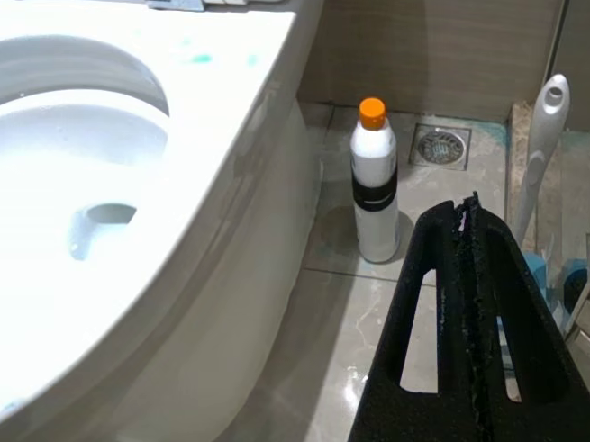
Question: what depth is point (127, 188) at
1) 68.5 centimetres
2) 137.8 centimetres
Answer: 1

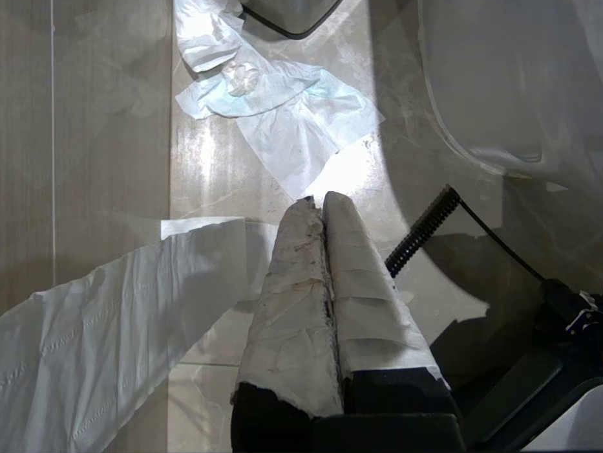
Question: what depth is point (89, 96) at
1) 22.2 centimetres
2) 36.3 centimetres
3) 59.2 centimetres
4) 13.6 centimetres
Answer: 2

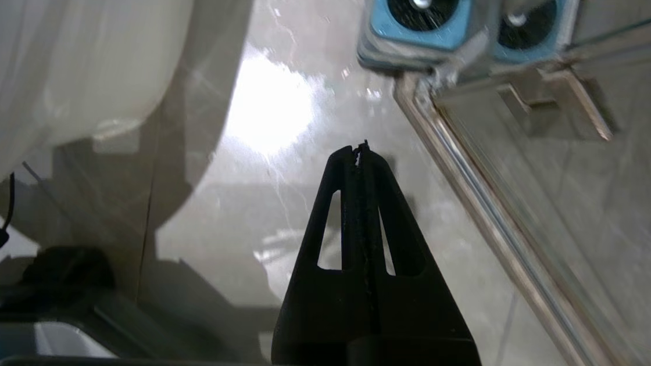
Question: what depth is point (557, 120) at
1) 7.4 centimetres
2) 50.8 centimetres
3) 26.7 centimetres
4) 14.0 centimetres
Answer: 3

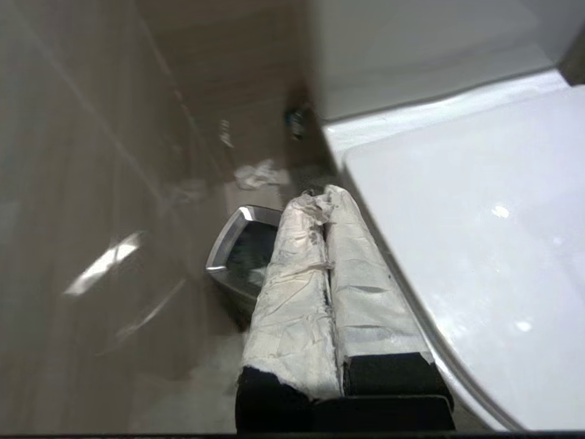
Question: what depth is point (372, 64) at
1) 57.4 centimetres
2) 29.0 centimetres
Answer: 1

